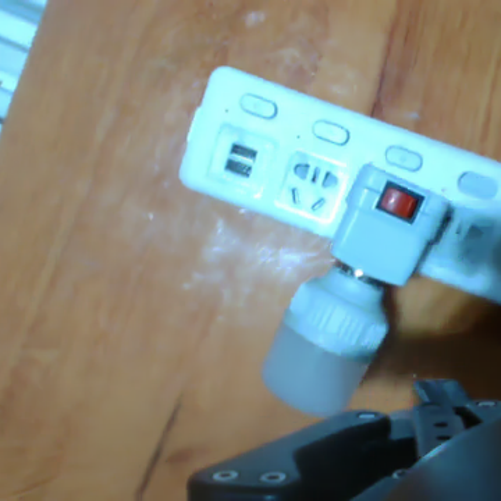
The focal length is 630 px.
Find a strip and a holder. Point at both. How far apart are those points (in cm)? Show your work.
Strip: at (279, 139), depth ≈ 34.3 cm
Holder: at (386, 228), depth ≈ 27.9 cm
Offset in the image plane ≈ 7.3 cm
Depth offset = 34.3 - 27.9 = 6.4 cm
Distance = √(offset in the image plane² + depth offset²) = √(7.3² + 6.4²) = 9.7 cm
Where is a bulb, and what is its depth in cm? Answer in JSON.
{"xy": [323, 341], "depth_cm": 28.4}
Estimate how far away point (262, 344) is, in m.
0.383
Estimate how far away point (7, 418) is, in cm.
39.3
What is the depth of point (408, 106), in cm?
36.8
